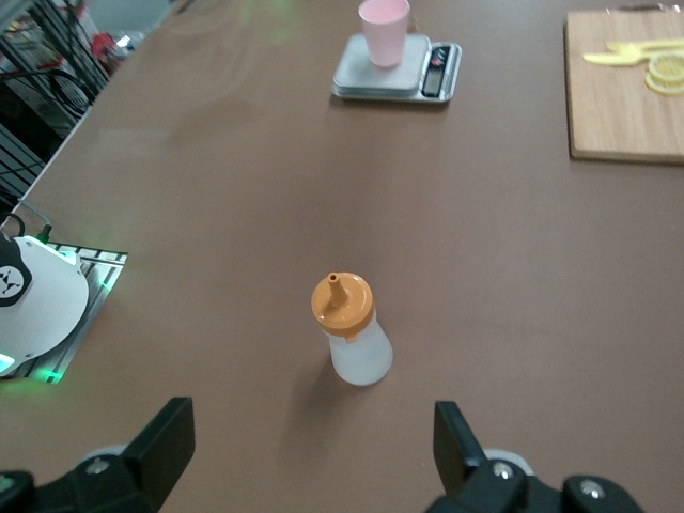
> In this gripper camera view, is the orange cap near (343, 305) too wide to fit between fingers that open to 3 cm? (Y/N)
Y
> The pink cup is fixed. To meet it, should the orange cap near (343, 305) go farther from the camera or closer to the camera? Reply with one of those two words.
farther
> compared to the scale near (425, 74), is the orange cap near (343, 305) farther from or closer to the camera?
closer
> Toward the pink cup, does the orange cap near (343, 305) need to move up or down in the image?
up
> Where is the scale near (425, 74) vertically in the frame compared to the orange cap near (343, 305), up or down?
up
